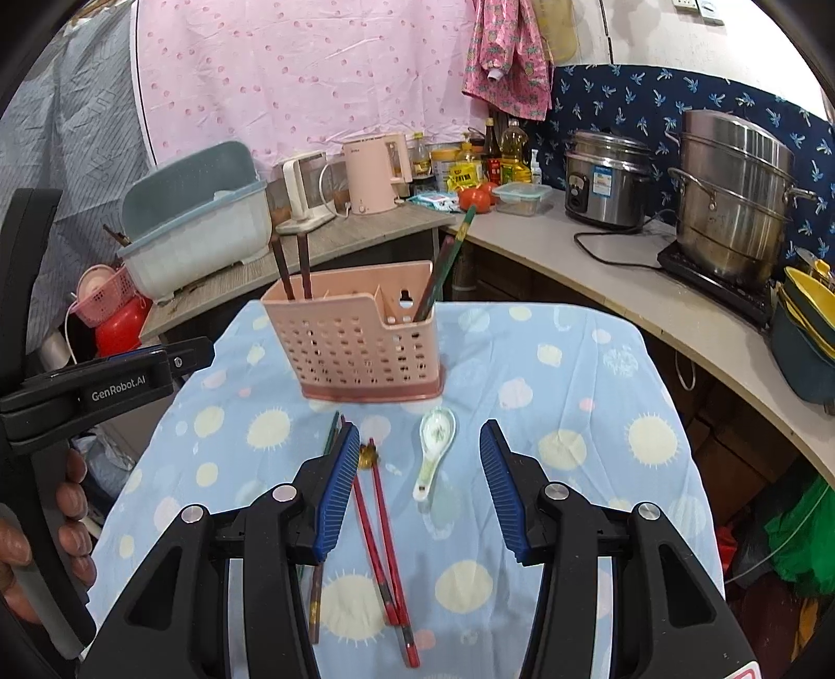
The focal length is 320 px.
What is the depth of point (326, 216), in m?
0.838
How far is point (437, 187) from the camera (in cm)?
98.4
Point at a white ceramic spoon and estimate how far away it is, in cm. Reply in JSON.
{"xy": [439, 423], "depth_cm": 34.0}
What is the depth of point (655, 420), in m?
0.289
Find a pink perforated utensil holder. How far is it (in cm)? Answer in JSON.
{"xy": [352, 342], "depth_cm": 33.4}
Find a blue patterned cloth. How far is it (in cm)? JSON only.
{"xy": [572, 387], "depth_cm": 35.4}
